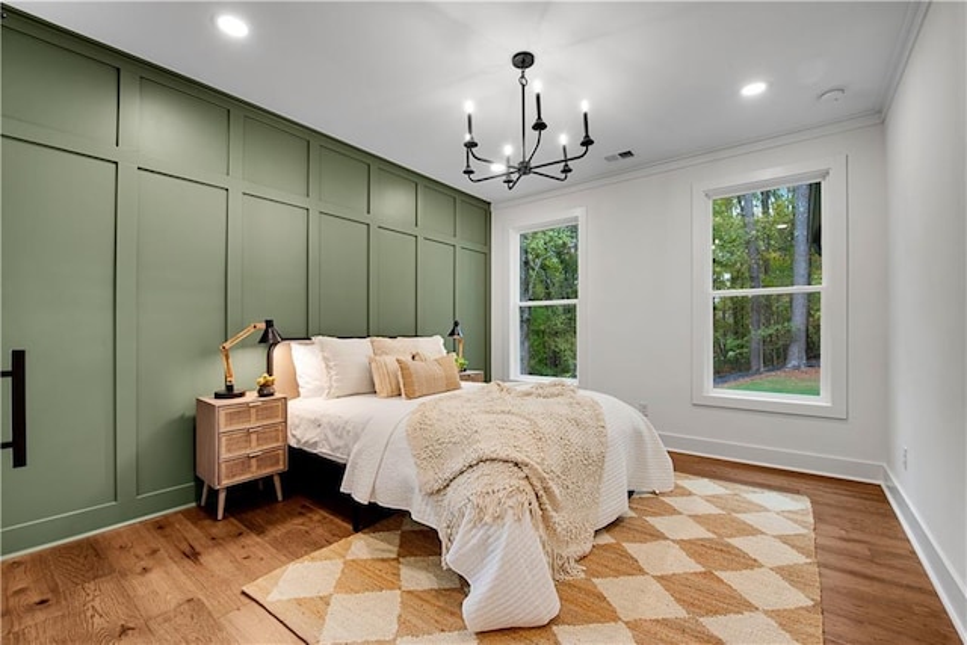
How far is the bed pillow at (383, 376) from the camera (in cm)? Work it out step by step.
Edges: (385, 355), (385, 397)
True span: about 30.1 cm
Span in pixels = 397 - 355 = 42 px
Focal length: about 440 px
Depth = focal length * true span / span in pixels = 440 * 30.1 / 42 = 315.3 cm
